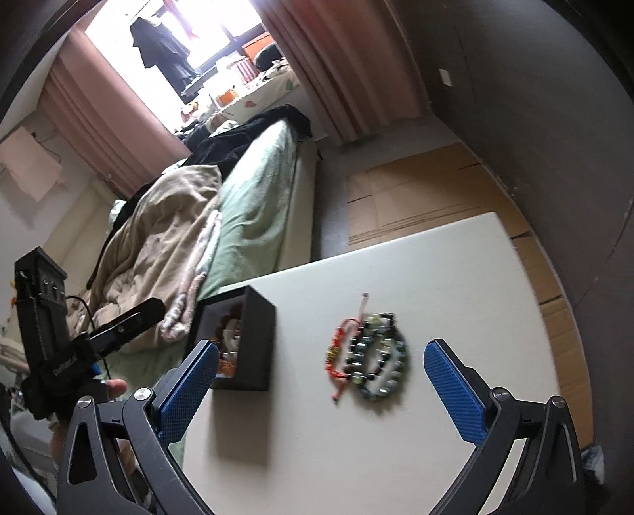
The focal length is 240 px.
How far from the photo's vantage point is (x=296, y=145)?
3.401 feet

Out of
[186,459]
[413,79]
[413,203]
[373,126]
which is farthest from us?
[373,126]

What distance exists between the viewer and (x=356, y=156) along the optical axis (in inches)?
52.64

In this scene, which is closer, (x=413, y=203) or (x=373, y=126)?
(x=413, y=203)

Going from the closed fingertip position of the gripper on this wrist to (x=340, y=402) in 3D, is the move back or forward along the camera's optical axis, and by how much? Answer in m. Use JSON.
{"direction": "forward", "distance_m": 0.082}

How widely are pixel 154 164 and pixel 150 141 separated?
22.2 centimetres

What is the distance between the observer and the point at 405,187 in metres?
0.99

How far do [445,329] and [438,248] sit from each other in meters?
0.10

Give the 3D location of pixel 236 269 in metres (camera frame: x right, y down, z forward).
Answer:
(-0.174, -0.006, 0.490)

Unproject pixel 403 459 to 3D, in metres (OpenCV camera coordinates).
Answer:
(0.070, 0.158, 0.153)

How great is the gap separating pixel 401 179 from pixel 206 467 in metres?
1.19

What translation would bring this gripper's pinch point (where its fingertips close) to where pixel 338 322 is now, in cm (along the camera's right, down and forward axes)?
(2.0, 1.9, 13.6)

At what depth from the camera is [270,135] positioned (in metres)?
0.90

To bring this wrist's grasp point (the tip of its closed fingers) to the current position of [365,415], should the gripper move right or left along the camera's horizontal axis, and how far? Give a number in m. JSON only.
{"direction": "right", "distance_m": 0.041}

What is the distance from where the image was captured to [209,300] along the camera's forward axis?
31.4 cm

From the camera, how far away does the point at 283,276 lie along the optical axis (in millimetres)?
351

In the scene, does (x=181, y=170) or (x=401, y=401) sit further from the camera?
(x=181, y=170)

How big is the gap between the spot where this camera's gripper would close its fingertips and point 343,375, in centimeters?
11.4

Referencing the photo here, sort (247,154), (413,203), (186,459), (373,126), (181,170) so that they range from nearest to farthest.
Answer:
1. (186,459)
2. (181,170)
3. (247,154)
4. (413,203)
5. (373,126)

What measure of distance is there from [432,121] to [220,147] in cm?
125.9

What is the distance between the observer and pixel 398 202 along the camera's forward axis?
3.158 feet

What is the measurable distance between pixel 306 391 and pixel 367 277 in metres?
0.14

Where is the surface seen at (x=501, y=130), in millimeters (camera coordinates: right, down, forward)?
(624, -488, 557)

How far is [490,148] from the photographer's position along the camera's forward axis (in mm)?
707

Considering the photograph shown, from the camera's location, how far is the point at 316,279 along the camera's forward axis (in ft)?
1.04

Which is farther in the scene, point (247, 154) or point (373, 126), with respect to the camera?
point (373, 126)

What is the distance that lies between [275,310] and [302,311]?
4.5 centimetres
